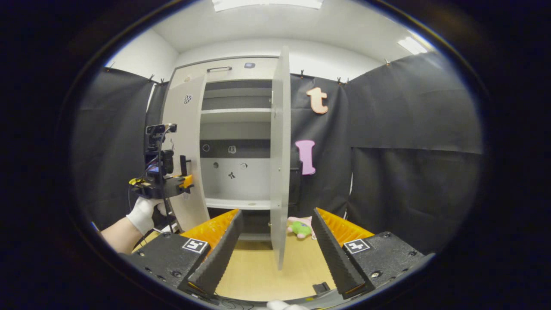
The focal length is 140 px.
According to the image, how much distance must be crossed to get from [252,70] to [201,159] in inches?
25.68

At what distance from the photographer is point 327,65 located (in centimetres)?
114.1

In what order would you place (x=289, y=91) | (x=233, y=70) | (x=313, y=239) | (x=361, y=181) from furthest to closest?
(x=361, y=181) → (x=313, y=239) → (x=233, y=70) → (x=289, y=91)

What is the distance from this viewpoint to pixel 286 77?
0.250 m

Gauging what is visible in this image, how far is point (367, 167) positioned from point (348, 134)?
394mm

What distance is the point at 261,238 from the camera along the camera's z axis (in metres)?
0.621

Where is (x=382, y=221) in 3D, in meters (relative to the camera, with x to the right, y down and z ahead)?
(0.864, 0.577, 0.759)

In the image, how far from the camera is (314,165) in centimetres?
114.3

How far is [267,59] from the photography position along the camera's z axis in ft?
1.549

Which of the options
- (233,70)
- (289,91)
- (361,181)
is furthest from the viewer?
(361,181)

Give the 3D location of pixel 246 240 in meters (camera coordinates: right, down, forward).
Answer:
(-0.158, 0.493, 0.605)

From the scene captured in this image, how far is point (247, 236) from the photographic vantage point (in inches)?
24.98

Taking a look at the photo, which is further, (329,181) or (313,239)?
(329,181)

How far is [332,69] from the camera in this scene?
1.147 metres

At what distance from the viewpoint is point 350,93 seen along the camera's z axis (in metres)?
1.095

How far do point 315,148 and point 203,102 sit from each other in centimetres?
93.6

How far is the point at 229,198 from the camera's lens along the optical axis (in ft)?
2.372

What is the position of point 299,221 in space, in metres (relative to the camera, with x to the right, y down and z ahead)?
(0.154, 0.469, 0.804)

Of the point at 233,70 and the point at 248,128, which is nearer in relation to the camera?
the point at 233,70

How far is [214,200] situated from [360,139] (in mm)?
1216

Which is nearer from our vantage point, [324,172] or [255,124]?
[255,124]

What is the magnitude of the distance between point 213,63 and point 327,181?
50.90 inches

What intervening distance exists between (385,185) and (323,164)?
584 millimetres
